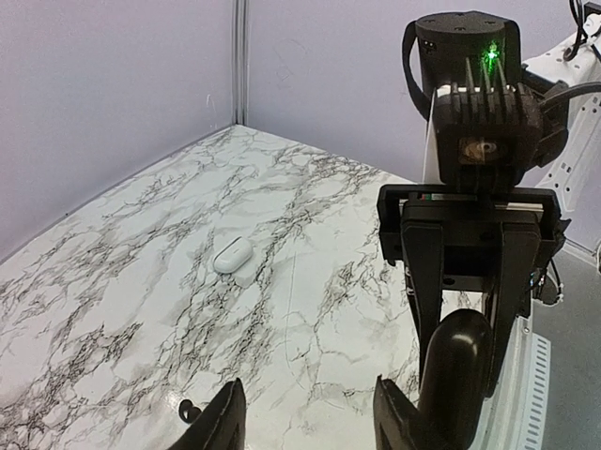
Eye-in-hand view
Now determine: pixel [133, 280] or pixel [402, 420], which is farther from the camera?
pixel [133, 280]
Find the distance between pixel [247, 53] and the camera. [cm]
roughly 75.7 cm
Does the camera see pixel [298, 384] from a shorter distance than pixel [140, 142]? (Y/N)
Y
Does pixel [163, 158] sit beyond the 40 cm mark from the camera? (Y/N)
Y
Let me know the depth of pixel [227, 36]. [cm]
roughly 70.1 cm
